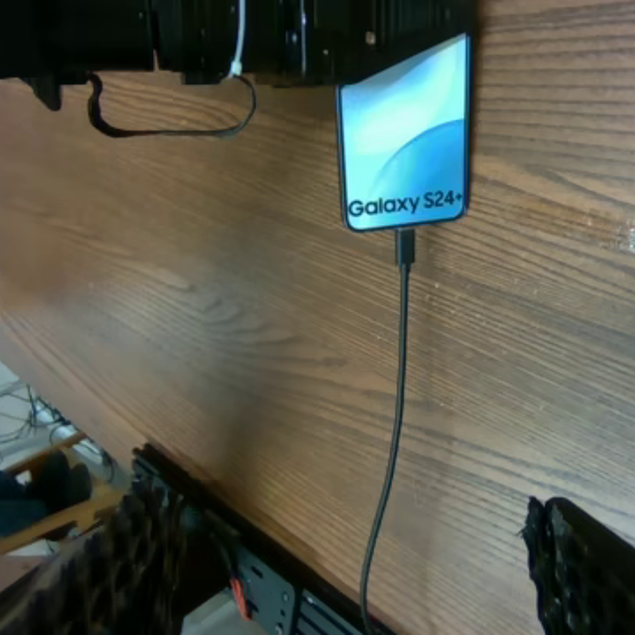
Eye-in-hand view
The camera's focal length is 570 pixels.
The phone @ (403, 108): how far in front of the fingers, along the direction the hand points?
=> Approximately 258 mm.
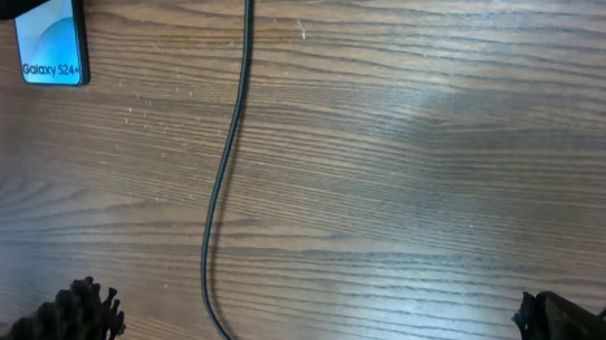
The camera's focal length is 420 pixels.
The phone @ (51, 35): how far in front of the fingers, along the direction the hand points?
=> Approximately 295 mm.
